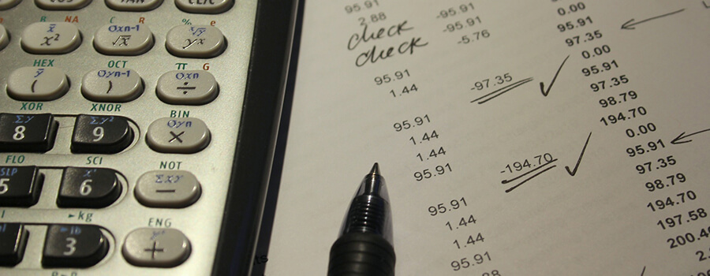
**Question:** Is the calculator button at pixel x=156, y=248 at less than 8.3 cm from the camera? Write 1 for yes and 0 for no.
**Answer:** 0

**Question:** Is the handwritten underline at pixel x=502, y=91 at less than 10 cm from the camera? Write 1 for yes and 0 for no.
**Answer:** 0

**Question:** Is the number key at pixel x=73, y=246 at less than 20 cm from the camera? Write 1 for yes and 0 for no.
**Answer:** 1

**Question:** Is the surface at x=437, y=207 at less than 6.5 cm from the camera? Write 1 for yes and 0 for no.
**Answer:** 0

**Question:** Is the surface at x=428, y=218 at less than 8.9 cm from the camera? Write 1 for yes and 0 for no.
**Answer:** 0

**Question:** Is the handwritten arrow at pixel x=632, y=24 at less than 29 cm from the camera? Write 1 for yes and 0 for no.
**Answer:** 1

